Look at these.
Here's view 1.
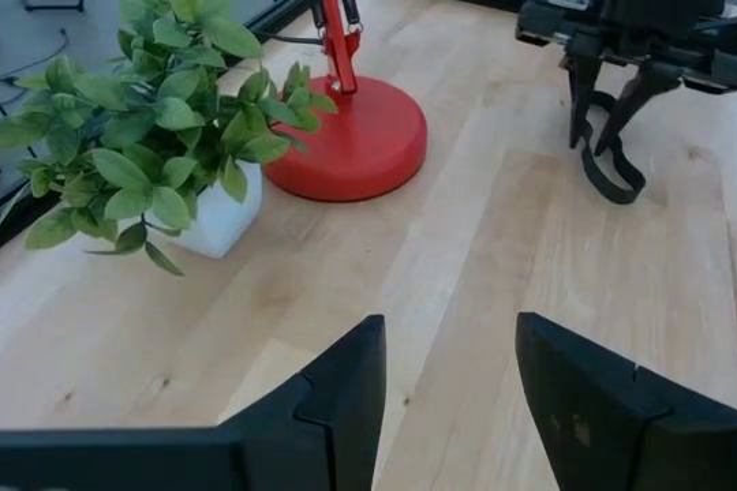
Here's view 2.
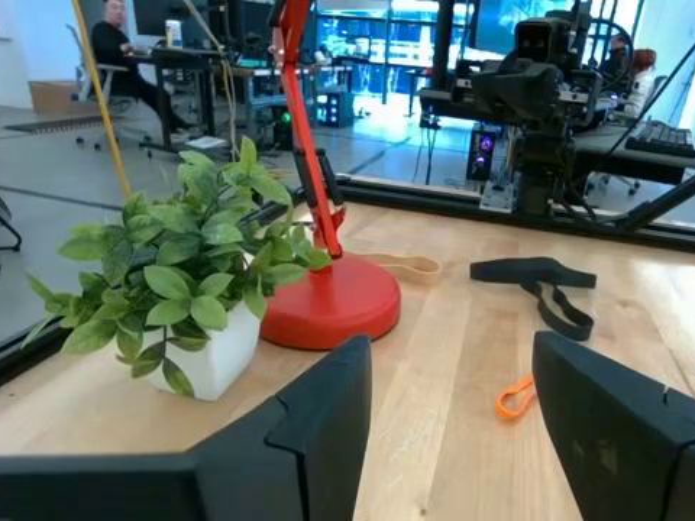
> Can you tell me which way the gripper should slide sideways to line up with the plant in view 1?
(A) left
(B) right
A
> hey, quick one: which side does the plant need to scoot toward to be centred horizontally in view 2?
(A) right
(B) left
A
